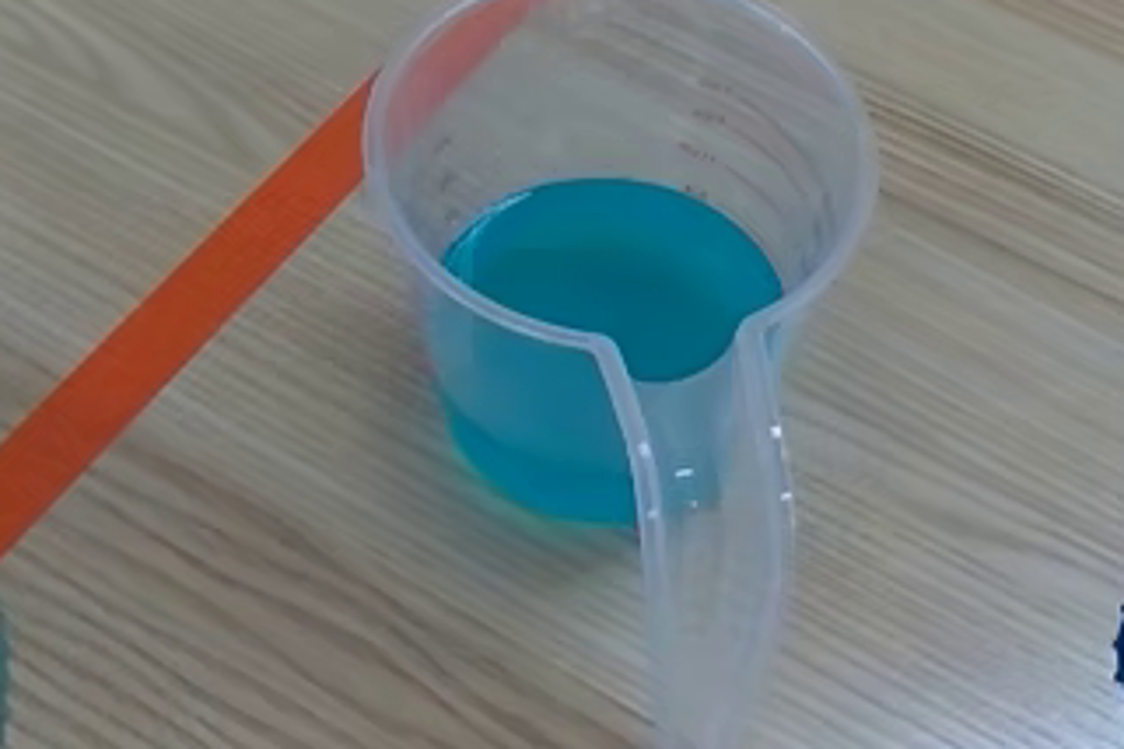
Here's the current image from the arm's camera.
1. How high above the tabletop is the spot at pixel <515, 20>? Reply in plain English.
The spot at pixel <515, 20> is 80 millimeters above the tabletop.
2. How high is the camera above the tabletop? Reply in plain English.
The camera is 275 millimeters above the tabletop.
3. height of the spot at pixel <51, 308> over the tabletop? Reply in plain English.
The spot at pixel <51, 308> is 0 millimeters above the tabletop.
